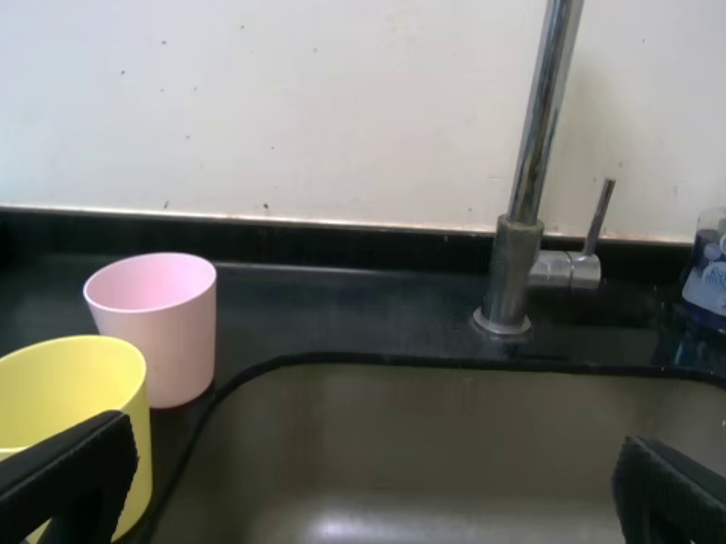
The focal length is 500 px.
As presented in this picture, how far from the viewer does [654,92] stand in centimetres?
41.0

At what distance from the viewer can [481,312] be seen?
400mm

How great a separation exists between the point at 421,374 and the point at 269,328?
12.2 centimetres

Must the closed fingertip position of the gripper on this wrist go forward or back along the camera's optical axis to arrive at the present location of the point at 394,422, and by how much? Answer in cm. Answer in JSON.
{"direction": "forward", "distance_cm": 23.2}

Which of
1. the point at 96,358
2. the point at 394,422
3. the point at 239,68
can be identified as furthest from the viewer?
the point at 239,68

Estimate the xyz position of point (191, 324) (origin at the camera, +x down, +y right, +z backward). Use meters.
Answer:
(0.030, -0.098, -0.284)

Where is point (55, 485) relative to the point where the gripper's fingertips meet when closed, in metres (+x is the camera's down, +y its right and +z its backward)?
(0.002, -0.050, 0.023)

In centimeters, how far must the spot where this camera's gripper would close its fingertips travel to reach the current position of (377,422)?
24.2

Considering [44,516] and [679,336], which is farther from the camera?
[679,336]

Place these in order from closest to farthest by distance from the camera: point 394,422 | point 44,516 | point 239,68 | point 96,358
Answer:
point 44,516, point 96,358, point 394,422, point 239,68

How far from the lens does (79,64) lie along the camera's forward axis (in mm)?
422

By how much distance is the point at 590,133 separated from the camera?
16.85 inches

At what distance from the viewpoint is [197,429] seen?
0.934ft

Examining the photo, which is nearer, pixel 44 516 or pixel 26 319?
pixel 44 516

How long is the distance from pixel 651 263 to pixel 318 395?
1.101 ft

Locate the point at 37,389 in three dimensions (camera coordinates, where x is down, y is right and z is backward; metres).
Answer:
(0.056, -0.155, -0.237)

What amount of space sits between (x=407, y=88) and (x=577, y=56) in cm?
14.1

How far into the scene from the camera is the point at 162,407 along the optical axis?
298 millimetres

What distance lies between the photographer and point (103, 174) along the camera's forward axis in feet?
1.519

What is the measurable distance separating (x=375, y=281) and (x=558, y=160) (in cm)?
19.8

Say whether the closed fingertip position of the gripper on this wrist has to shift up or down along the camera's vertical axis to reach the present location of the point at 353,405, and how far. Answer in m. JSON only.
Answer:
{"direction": "down", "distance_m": 0.060}

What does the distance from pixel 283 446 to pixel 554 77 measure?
0.975 feet

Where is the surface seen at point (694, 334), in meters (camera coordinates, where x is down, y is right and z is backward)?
(0.050, 0.266, -0.384)

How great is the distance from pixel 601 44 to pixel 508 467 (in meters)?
0.338

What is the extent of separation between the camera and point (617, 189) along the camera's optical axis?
0.448 m

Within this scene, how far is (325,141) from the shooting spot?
440 mm
